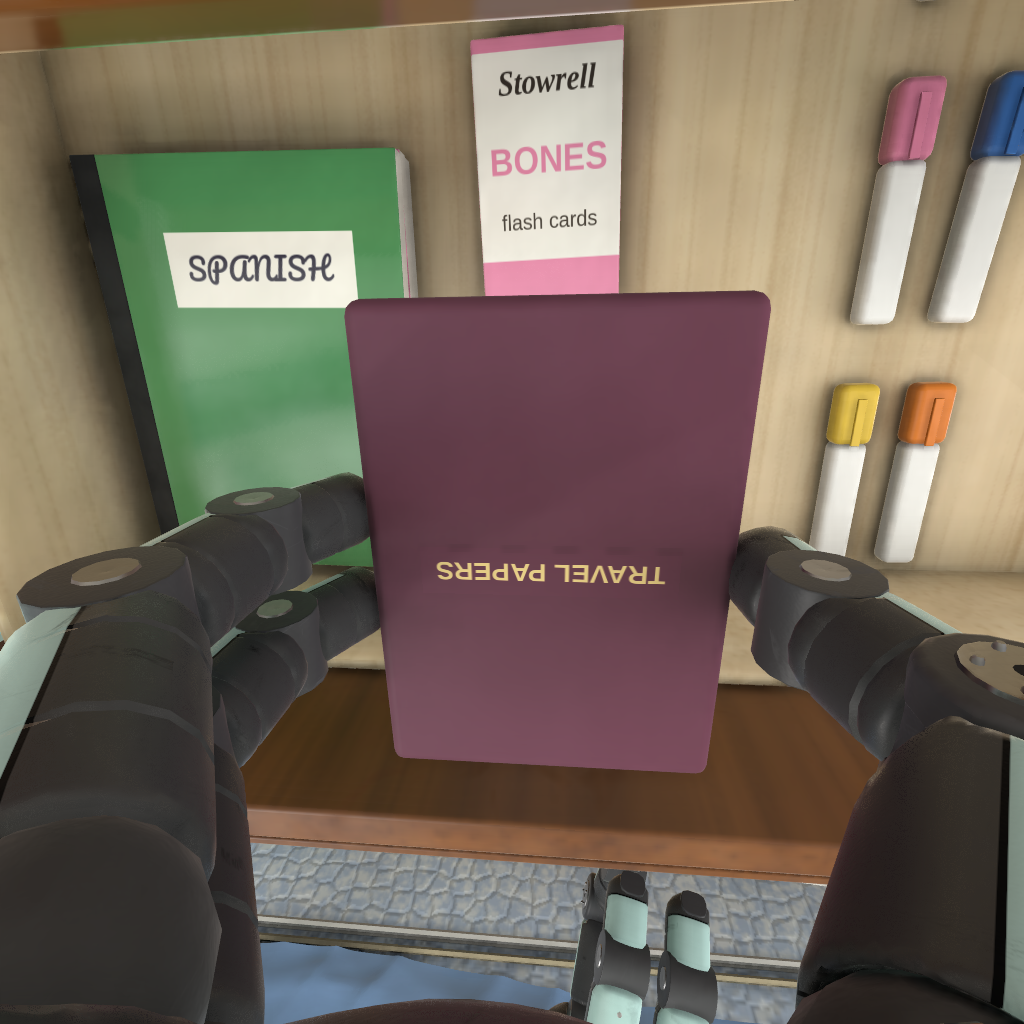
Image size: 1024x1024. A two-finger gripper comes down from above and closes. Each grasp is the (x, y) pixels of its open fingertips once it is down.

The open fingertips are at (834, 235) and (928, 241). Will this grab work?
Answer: Yes

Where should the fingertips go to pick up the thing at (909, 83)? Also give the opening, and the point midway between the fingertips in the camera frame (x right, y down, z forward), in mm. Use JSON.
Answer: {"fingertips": [[847, 214], [927, 212]], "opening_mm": 41, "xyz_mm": [204, -162, 283]}

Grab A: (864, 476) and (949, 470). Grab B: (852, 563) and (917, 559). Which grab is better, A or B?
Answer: A

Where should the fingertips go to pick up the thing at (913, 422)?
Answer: [[872, 473], [941, 473]]

